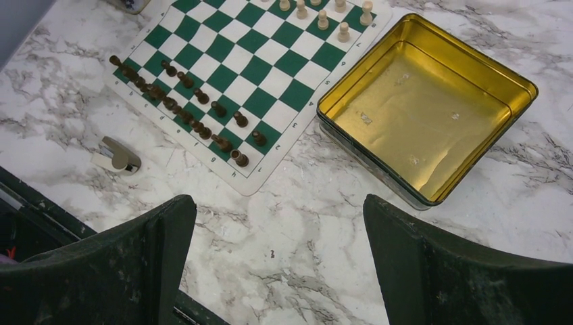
- How far do I need to slide sideways to line up with the board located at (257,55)?
- 3.9 centimeters left
- Fingertips to the dark pawn located at (259,138), what's the distance?
- ~23.6 centimeters
- How far ahead, along the approach direction, is the board from the gripper fingers?
- ~31.8 centimeters
